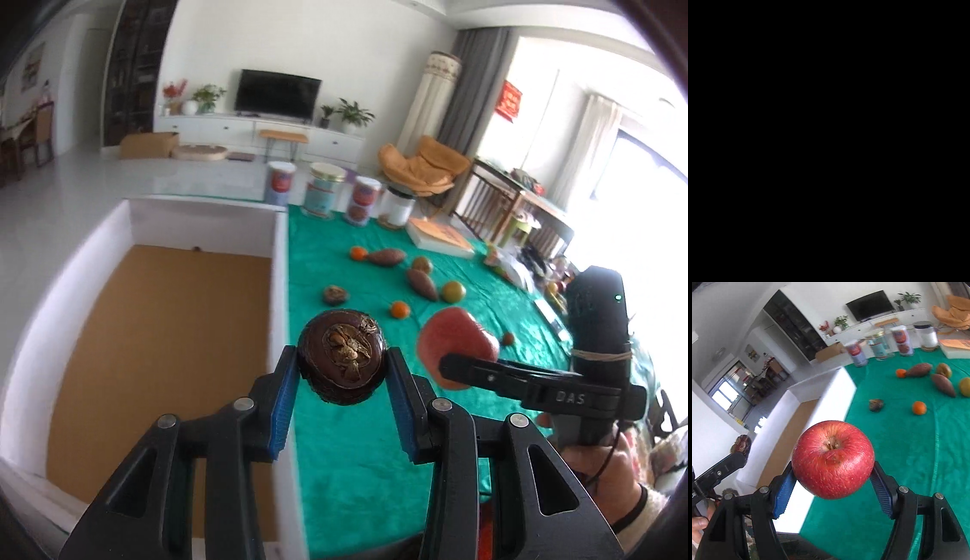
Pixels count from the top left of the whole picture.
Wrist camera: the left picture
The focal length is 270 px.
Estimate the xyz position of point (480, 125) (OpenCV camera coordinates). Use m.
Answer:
(1.410, -1.625, 2.069)

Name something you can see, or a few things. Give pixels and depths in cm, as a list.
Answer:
- dark brown round fruit [342, 355]: 10.8 cm
- flat book [443, 238]: 72.3 cm
- white box [279, 276]: 31.0 cm
- apple [456, 336]: 18.8 cm
- green tablecloth [366, 453]: 27.2 cm
- yellow-green fruit [454, 292]: 52.1 cm

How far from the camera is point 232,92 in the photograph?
2104mm

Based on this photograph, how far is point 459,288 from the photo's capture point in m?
0.522

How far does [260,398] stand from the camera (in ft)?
0.276

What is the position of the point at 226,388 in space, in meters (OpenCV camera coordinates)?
(-0.135, 0.121, 0.276)

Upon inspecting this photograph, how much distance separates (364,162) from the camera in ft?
9.558

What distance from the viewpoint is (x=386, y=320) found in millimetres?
453

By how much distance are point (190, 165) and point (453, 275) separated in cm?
242.4

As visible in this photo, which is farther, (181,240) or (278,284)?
(181,240)

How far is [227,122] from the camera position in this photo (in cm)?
218.3

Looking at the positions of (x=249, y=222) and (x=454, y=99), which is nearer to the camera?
(x=249, y=222)

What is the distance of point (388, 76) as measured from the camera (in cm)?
225.9

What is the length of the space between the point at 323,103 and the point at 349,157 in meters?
0.703

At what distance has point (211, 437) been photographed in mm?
61

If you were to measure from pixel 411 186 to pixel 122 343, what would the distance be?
209.0 cm

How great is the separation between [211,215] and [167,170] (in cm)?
216.6

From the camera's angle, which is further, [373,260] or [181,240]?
[373,260]
